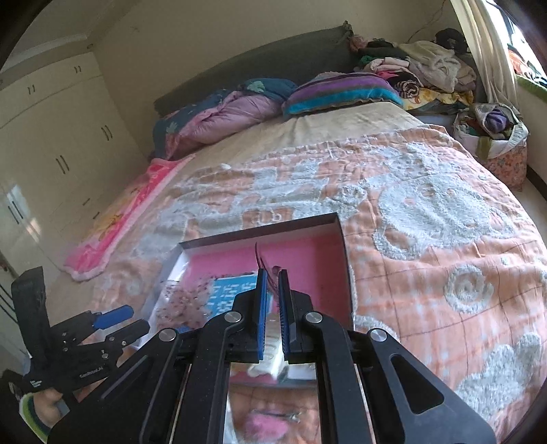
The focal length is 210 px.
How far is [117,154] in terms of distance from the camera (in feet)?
6.729

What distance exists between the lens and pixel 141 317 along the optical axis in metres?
0.259

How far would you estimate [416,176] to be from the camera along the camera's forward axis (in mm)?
337

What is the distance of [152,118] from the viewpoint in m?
2.067

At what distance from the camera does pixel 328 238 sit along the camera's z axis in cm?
30.0

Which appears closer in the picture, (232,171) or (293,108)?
(232,171)

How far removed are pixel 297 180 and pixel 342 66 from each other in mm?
1605

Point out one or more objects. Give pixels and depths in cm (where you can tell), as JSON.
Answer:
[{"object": "tray", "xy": [328, 218], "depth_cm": 29.6}, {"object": "thin dark-red strand", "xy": [261, 264]}]

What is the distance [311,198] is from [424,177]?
0.784 feet

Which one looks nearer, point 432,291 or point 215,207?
point 432,291

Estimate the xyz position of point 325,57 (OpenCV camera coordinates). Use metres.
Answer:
(0.455, -1.424, 1.334)

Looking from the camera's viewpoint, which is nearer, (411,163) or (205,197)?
(411,163)

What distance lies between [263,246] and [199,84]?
210.5 cm

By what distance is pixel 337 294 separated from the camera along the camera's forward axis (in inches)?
9.03

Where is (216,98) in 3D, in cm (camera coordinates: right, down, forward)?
(-36.2, -82.4, 116.5)

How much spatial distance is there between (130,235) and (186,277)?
17.09 inches

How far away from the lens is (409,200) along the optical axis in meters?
0.300

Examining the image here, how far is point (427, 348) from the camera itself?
137mm
